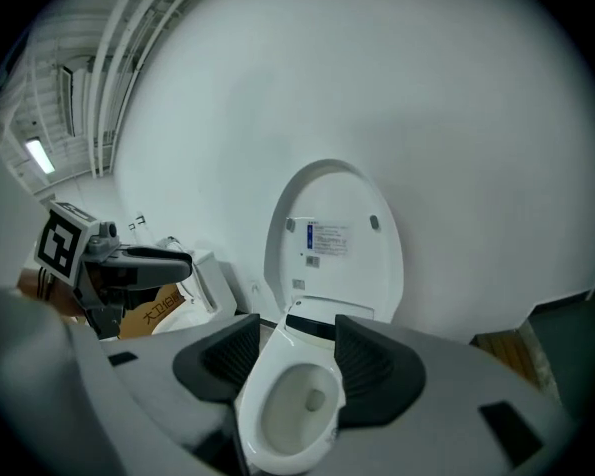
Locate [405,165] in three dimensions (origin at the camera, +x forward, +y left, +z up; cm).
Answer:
(35.1, -30.2, 20.4)

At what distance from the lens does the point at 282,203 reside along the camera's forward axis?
1.553 ft

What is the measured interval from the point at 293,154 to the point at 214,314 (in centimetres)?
90.4

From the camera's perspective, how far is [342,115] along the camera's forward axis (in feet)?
1.199

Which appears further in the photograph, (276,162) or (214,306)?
(214,306)

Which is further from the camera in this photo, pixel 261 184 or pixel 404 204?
pixel 261 184

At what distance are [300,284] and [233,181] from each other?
529 millimetres

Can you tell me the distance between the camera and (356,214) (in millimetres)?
407

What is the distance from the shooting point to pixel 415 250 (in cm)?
43.2

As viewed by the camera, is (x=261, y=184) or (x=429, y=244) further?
(x=261, y=184)

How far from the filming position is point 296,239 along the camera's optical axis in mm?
511

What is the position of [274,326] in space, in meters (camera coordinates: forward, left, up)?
(1.002, 0.167, -0.647)

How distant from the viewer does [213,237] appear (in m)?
0.864

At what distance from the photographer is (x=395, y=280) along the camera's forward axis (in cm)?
34.3

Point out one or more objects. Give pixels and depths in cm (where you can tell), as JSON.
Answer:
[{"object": "bowl", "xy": [293, 406]}, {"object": "lid", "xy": [333, 246], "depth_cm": 45.9}]

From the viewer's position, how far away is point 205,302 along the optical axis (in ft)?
2.363

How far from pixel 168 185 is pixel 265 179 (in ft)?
3.058

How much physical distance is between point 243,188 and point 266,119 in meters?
0.293
